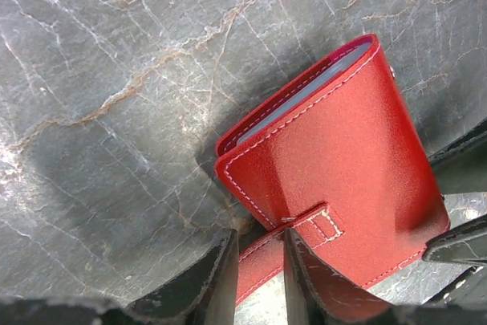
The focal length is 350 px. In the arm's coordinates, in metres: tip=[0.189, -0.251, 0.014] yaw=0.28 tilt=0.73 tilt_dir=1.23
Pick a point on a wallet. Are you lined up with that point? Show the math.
Wallet: pixel (322, 166)
Going straight down, the gripper lands at: (259, 237)
Error right in the picture ≈ 0.020 m
Error up in the picture ≈ 0.032 m
Picture right, in the arm's axes = (cos(yaw), sin(yaw)) = (cos(0.28), sin(0.28)) = (0.961, 0.276)
Picture up, in the arm's axes = (-sin(yaw), cos(yaw)) = (-0.276, 0.961)
Move = error right × picture right + error up × picture up = 0.020 × (0.961, 0.276) + 0.032 × (-0.276, 0.961) = (0.010, 0.036) m
New position = tip + move = (0.189, -0.251) + (0.010, 0.036) = (0.199, -0.215) m
Length of the move = √(0.010² + 0.036²) = 0.037 m
Lined up (within 0.02 m)? 0.037 ≥ 0.02, so no
